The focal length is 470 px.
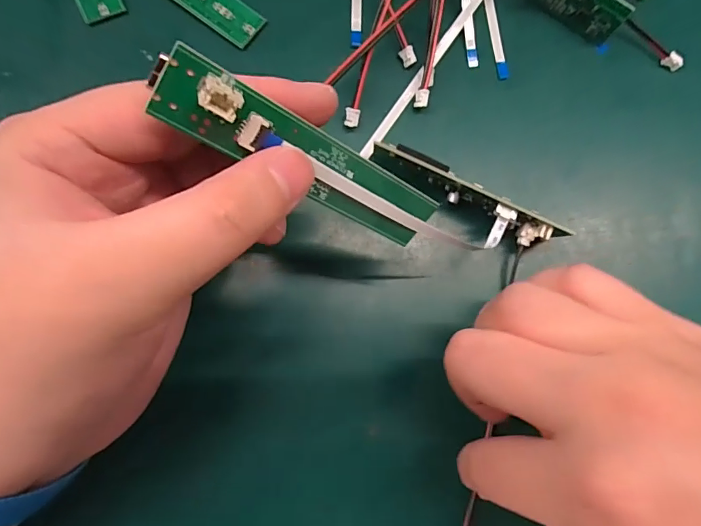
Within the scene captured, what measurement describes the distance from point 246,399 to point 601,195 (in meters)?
0.17

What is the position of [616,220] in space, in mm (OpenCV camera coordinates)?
(115, -19, 202)

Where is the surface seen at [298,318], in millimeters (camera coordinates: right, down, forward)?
(-22, 23, 193)

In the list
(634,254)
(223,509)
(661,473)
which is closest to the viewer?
(661,473)

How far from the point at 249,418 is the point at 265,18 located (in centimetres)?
16.9

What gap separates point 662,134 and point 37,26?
276 millimetres

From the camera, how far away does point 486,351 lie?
5.23 inches

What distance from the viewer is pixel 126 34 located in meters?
0.20

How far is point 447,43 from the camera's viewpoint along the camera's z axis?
0.673 ft

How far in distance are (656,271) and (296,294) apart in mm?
154

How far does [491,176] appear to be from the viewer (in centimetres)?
20.1

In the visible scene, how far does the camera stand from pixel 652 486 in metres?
0.11

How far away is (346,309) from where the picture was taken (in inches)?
7.61

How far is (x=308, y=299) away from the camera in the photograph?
0.19m

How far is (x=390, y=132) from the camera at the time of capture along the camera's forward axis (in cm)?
19.9

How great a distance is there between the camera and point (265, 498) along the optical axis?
0.18m

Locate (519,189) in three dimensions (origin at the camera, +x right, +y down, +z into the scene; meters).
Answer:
(0.073, -0.032, 0.201)

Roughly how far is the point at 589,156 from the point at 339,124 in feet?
0.37

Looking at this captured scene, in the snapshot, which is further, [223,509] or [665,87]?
[665,87]

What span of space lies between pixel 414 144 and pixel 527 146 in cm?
5.2

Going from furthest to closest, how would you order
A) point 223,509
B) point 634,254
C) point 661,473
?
point 634,254
point 223,509
point 661,473

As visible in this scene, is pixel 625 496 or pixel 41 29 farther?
pixel 41 29

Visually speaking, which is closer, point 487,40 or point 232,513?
point 232,513
